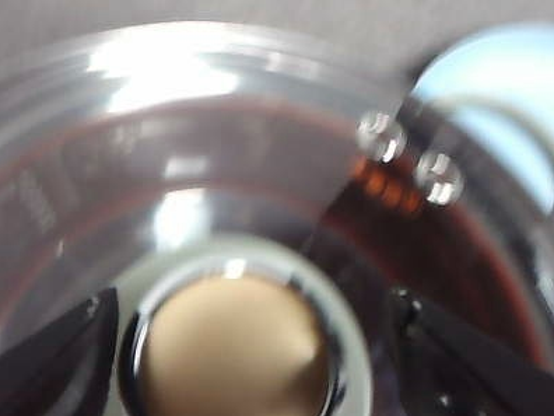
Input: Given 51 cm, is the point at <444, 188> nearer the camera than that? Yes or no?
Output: yes
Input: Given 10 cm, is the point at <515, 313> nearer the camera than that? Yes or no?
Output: no
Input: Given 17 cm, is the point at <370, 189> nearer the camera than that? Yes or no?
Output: no
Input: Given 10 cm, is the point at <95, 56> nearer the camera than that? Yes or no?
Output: no
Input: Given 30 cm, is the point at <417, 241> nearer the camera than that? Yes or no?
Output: yes
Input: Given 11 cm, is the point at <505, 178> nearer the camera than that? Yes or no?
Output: no
